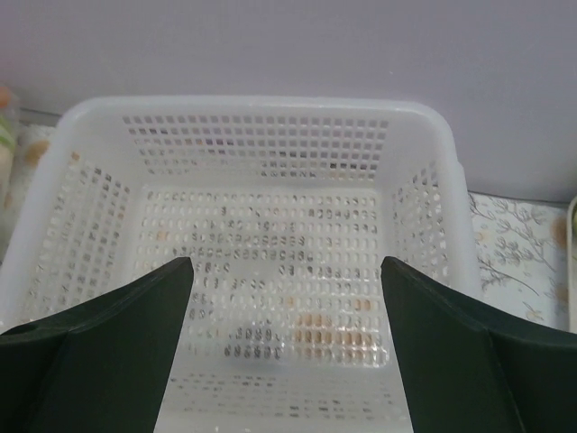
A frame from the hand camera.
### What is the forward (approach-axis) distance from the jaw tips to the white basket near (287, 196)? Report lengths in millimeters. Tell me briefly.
The approach depth from the fingertips to the white basket near (287, 196) is about 194 mm.

